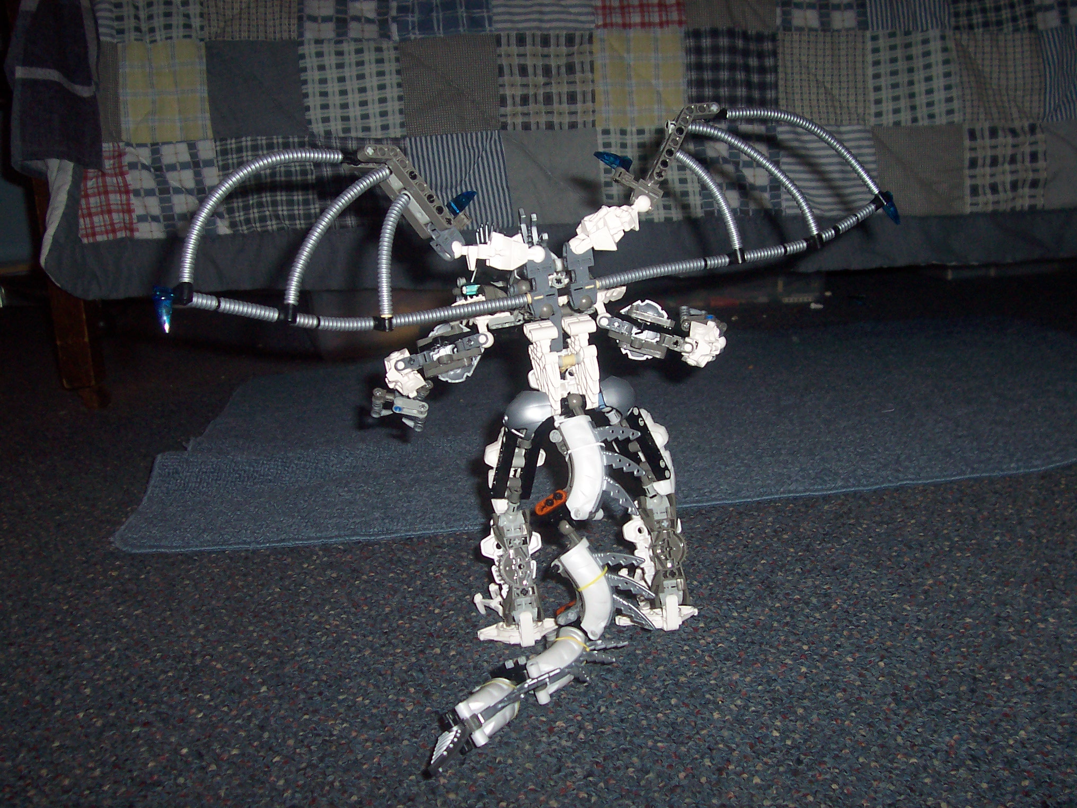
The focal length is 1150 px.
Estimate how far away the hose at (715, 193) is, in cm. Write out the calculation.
Edge pixels: (676, 151), (743, 260)
Real span ~ 7.8 cm
Apparent span = sqrt((743 - 676)**2 + (260 - 151)**2) = 128 px
Depth = focal length * real span / apparent span = 1150 * 7.8 / 128 = 70.1 cm
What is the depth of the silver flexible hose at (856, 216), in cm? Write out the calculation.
Edge pixels: (833, 232), (876, 205)
Real span ~ 3.2 cm
Apparent span = sqrt((876 - 833)**2 + (232 - 205)**2) = 51 px
Depth = focal length * real span / apparent span = 1150 * 3.2 / 51 = 72.2 cm
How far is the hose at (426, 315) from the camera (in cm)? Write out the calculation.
Edge pixels: (295, 326), (529, 304)
Real span ~ 12.6 cm
Apparent span = sqrt((529 - 295)**2 + (326 - 304)**2) = 235 px
Depth = focal length * real span / apparent span = 1150 * 12.6 / 235 = 61.7 cm
